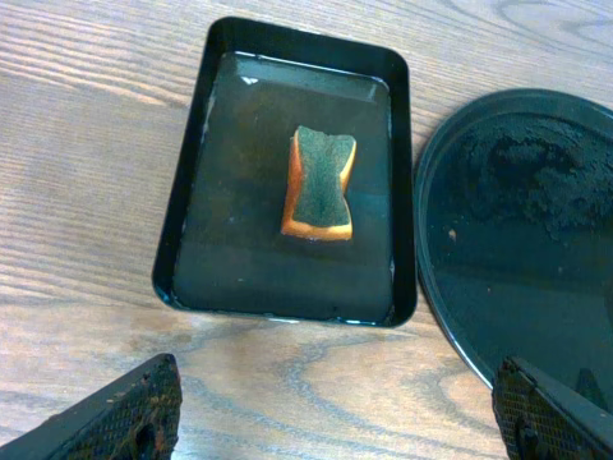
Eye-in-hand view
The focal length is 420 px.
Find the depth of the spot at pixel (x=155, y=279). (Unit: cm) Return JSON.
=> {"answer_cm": 28.2}
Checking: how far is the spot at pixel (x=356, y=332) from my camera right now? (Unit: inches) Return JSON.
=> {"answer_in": 12.7}
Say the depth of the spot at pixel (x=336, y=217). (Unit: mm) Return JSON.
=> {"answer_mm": 324}
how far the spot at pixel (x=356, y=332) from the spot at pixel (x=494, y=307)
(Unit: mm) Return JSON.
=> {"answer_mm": 126}
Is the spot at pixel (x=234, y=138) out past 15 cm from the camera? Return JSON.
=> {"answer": true}
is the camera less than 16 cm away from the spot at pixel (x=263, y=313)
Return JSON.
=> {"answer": false}
